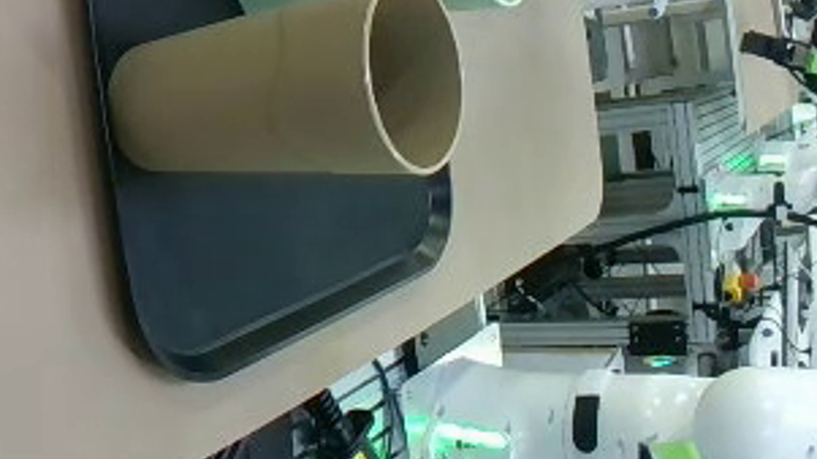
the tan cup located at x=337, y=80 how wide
It's about 70 mm across.
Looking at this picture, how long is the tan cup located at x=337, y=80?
Roughly 167 mm.
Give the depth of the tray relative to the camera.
The depth is 548 mm.
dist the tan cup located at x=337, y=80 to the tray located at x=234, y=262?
Somewhere around 197 mm.
